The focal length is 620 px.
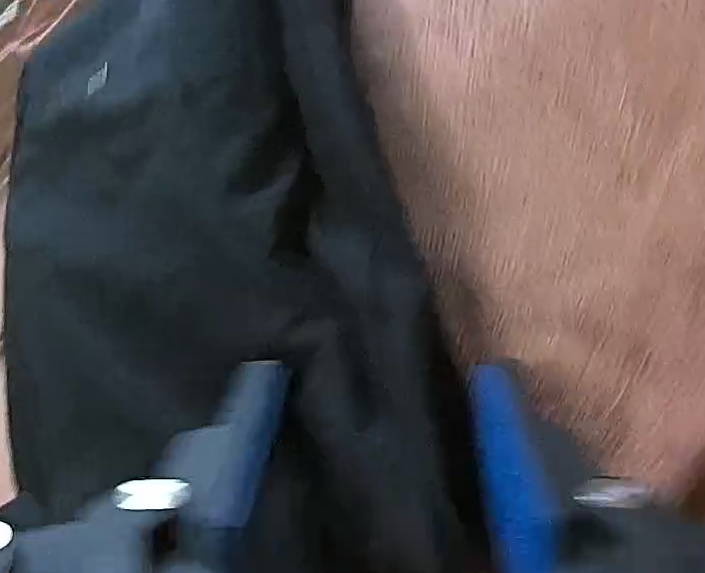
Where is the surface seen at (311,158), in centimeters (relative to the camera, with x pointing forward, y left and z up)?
(16.6, 1.1, 3.5)

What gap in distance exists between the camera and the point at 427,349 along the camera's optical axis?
133 mm

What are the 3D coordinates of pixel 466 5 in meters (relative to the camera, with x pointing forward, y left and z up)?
(0.162, -0.033, 0.081)

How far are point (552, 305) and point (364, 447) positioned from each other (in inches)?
1.96

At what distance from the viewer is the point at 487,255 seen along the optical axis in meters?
0.137

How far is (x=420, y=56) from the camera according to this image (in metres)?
0.171

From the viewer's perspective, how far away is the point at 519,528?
0.256 ft

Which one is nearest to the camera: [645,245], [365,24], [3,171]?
[645,245]

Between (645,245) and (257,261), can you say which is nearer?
(645,245)

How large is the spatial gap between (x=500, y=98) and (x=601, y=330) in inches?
2.60

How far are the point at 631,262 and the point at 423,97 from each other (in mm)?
81

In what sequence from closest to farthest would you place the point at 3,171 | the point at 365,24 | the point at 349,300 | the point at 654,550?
1. the point at 654,550
2. the point at 349,300
3. the point at 365,24
4. the point at 3,171

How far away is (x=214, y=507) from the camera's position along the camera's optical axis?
81 mm

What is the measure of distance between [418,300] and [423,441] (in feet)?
0.104

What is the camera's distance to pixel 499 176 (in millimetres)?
140

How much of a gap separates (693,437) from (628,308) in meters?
0.028

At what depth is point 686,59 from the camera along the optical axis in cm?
11.0

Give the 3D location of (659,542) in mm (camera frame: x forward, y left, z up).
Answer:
(68, -39, -35)

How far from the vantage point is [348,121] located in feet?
0.532

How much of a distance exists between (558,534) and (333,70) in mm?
140

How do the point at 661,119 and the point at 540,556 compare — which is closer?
the point at 540,556

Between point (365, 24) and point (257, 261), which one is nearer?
point (257, 261)

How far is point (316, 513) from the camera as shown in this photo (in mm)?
134
